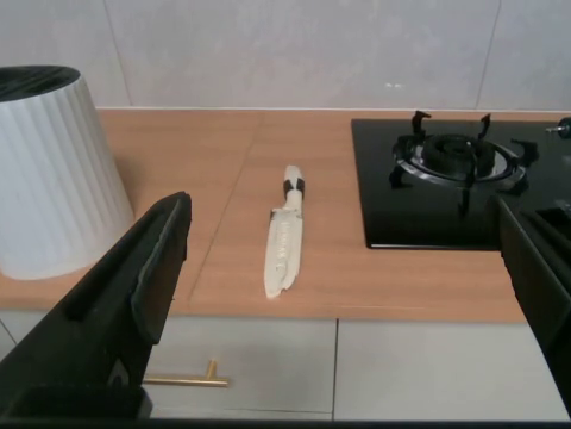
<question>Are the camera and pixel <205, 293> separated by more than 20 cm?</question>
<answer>yes</answer>
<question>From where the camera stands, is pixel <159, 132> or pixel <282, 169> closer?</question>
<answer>Pixel <282, 169> is closer to the camera.</answer>
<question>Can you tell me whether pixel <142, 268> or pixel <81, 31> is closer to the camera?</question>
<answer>That would be pixel <142, 268>.</answer>
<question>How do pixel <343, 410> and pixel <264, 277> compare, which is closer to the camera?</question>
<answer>Pixel <264, 277> is nearer the lens.</answer>
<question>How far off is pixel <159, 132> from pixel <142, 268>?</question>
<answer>Somewhere around 70.3 cm.</answer>
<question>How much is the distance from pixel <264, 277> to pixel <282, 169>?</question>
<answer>Somewhere around 23.6 cm.</answer>
